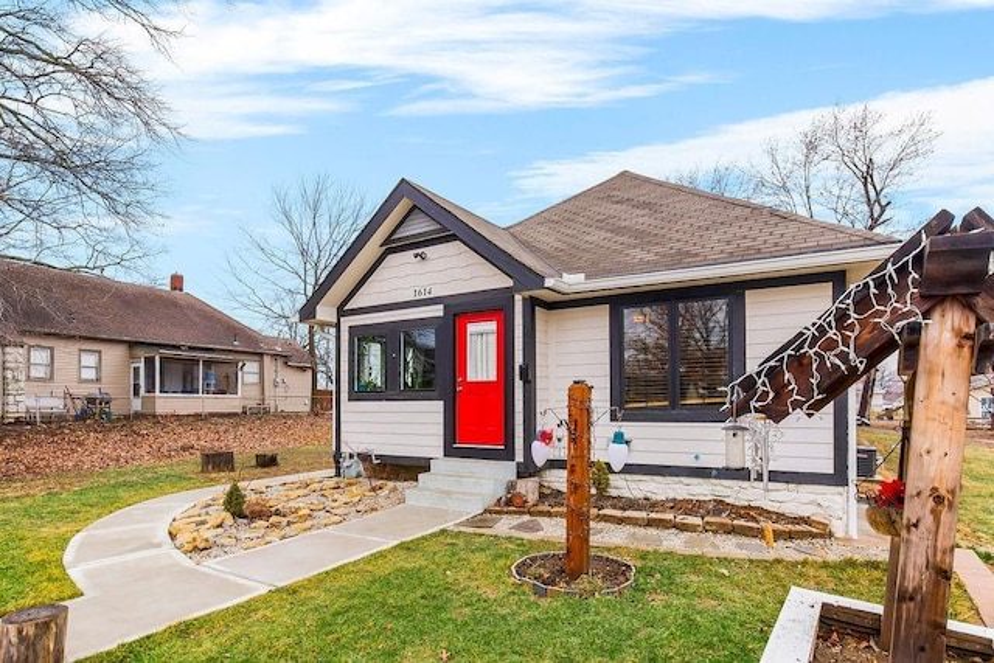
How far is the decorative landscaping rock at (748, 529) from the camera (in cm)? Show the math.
Edges: (732, 526), (761, 531)
Actual size ≈ 28.3 cm
Apparent size = √((761 - 732)² + (531 - 526)²) = 29 px
Focal length ≈ 560 px
Distance from the camera = focal length · actual size / apparent size = 560 · 28.3 / 29 = 546.5 cm
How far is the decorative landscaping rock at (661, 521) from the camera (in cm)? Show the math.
Edges: (647, 520), (674, 521)
Actual size ≈ 28.1 cm
Apparent size = √((674 - 647)² + (521 - 520)²) = 27 px
Distance from the camera = focal length · actual size / apparent size = 560 · 28.1 / 27 = 582.8 cm
